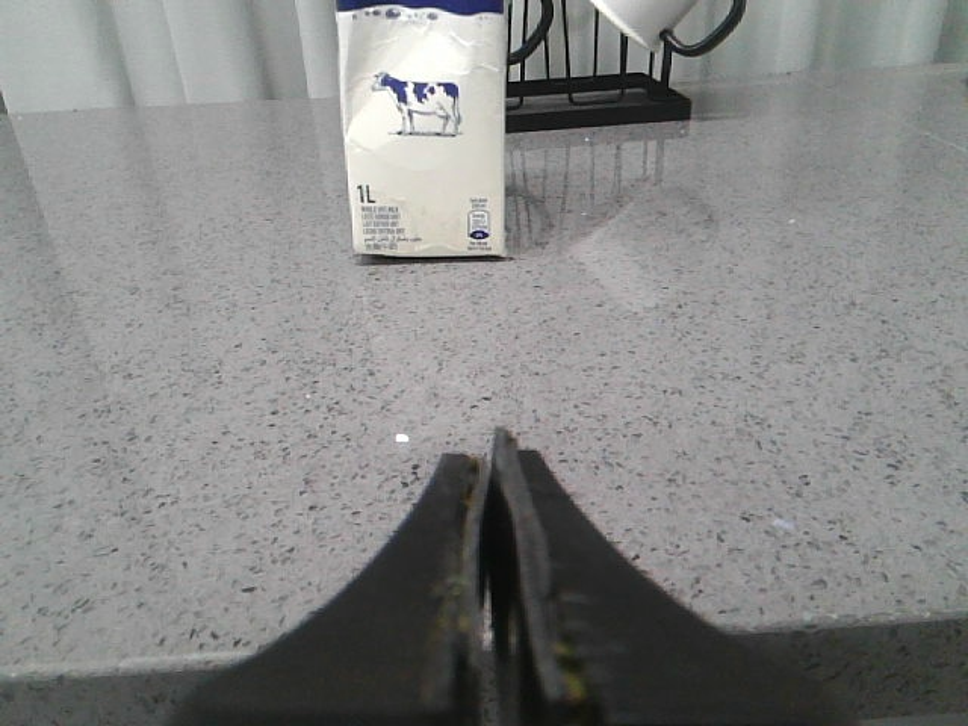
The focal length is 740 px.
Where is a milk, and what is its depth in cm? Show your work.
Location: (421, 64)
Edge pixels: (344, 128), (502, 128)
Apparent span = 502 - 344 = 158 px
True span: about 7.1 cm
Depth = focal length * true span / apparent span = 740 * 7.1 / 158 = 33.3 cm
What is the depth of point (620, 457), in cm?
22.4
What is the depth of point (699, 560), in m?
0.188
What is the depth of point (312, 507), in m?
0.211
